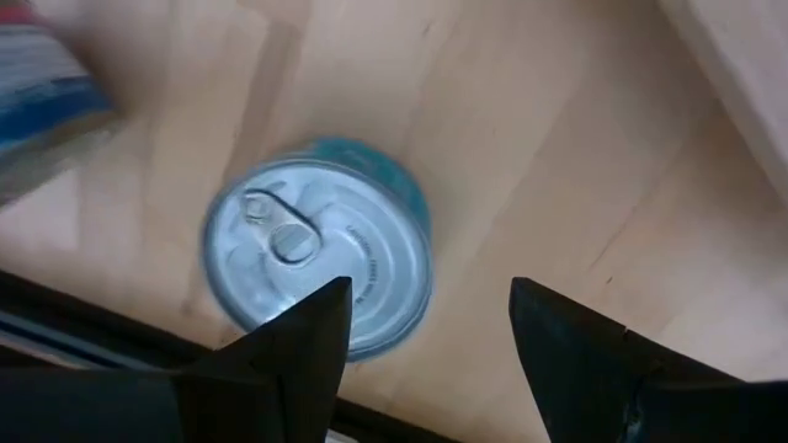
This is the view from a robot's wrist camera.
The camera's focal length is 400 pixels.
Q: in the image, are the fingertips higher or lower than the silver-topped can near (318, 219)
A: Lower.
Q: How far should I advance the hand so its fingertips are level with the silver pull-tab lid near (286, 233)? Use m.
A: Approx. 0.039 m.
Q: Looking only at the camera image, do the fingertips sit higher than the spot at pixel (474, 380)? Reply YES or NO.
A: YES.
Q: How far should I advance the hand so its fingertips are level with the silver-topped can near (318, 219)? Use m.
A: Approx. 0.039 m.
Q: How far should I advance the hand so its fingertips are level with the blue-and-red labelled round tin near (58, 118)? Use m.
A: Approx. 0.026 m.
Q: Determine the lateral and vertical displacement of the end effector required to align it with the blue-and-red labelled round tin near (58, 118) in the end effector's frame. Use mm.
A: 113 mm to the left, then 45 mm up.
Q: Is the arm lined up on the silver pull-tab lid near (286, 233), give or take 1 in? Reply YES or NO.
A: NO.
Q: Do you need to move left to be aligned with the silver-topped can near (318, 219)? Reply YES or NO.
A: YES.
